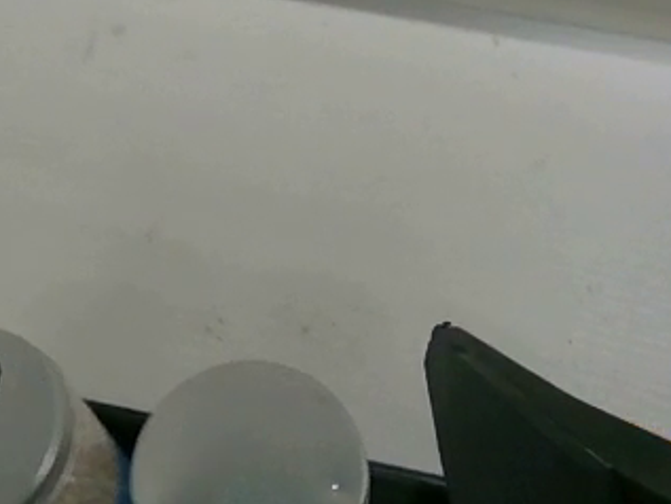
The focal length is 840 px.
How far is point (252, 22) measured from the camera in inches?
18.84

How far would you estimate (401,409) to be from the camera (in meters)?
0.364

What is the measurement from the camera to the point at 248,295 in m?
0.391

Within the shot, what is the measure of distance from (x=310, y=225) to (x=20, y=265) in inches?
5.70

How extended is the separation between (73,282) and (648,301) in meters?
0.266

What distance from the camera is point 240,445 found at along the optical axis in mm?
203

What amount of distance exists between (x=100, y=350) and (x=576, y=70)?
28.7 cm

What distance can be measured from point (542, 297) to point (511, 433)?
292 mm

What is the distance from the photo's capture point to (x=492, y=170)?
0.426 meters

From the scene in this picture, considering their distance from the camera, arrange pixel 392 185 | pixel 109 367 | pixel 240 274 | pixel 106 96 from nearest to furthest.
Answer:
pixel 109 367 → pixel 240 274 → pixel 392 185 → pixel 106 96

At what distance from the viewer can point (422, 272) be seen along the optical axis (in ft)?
1.303

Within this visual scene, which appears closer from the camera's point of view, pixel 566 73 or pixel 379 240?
pixel 379 240

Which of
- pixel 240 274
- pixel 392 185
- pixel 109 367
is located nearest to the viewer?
pixel 109 367

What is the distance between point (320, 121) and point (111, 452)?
0.238 m

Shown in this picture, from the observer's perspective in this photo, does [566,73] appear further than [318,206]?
Yes

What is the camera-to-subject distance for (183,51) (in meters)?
0.468

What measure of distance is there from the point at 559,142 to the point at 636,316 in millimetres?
99

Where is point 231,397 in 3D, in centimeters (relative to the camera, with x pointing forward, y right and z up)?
(20.9, -2.6, -3.6)

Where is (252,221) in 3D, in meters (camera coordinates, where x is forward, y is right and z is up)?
(0.411, -0.041, 0.015)

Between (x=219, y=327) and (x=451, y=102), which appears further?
(x=451, y=102)

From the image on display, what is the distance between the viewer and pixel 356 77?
45.7 centimetres

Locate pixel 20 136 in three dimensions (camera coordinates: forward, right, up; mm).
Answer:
(438, -172, 63)

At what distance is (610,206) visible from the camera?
1.364ft
